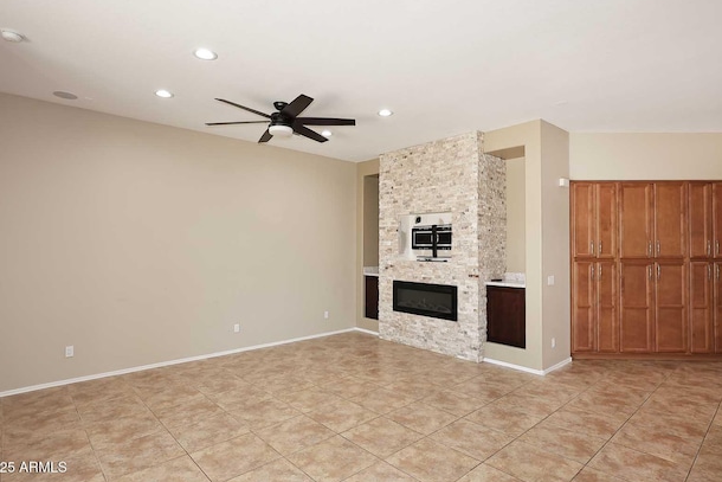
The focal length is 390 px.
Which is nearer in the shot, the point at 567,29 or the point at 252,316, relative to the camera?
the point at 567,29

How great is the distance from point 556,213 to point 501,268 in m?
1.11

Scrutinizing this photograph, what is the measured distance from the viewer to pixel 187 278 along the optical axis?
5.38 meters

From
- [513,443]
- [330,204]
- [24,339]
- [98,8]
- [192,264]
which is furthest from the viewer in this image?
[330,204]

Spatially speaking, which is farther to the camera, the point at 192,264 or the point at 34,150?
the point at 192,264

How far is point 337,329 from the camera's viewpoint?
717 centimetres

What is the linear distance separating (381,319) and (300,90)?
4.09 m

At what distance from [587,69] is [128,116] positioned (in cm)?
518

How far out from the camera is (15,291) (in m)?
4.16

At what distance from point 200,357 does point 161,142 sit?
300 cm

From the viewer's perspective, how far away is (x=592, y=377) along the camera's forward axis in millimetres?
4744

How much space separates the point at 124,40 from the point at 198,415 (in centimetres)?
329

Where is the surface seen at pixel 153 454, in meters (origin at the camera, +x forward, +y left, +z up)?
(2.96, 1.59, -1.62)

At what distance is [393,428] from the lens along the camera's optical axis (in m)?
3.39

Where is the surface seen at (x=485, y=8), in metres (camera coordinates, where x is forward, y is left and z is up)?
(2.59, -0.84, 1.56)

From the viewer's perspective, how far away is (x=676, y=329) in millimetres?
5390

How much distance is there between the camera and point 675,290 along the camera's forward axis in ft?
17.7

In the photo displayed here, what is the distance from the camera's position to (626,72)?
3552 mm

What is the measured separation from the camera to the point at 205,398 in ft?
13.2

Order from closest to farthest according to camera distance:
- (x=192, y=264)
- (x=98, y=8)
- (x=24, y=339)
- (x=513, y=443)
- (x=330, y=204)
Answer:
1. (x=98, y=8)
2. (x=513, y=443)
3. (x=24, y=339)
4. (x=192, y=264)
5. (x=330, y=204)

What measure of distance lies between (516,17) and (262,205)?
449 cm

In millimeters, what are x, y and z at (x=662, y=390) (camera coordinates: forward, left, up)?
(4312, -3341, -1654)
